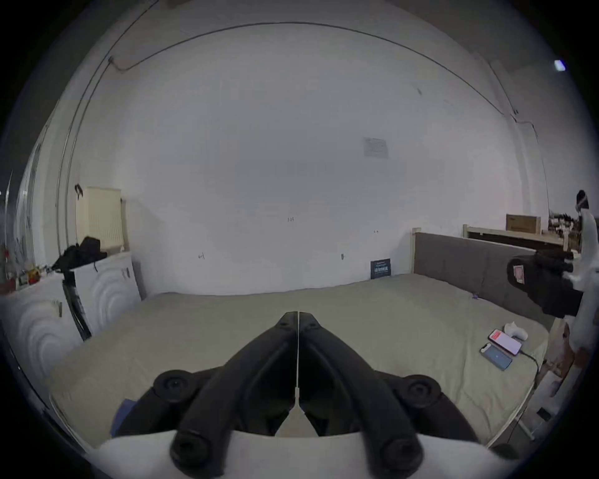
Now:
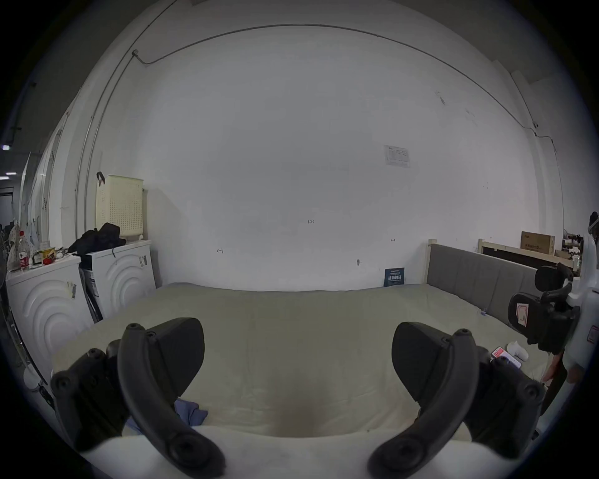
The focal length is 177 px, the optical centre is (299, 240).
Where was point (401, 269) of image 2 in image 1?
[387, 260]
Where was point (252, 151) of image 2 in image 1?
[227, 152]
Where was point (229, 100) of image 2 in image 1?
[202, 102]
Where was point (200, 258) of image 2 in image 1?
[182, 266]
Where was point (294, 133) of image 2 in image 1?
[268, 130]
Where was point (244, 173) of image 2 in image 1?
[220, 175]
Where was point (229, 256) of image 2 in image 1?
[211, 261]
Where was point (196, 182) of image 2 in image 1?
[172, 188]
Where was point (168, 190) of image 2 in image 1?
[146, 198]
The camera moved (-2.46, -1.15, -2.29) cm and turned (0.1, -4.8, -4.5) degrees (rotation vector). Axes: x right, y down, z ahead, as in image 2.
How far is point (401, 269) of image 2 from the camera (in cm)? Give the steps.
Same point in image 1: (387, 260)
Lens distortion: too large to triangulate
Depth by eye: about 120.5 cm
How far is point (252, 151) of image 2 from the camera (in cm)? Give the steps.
Same point in image 1: (227, 152)
Lens distortion: too large to triangulate
Depth by eye: about 108.9 cm
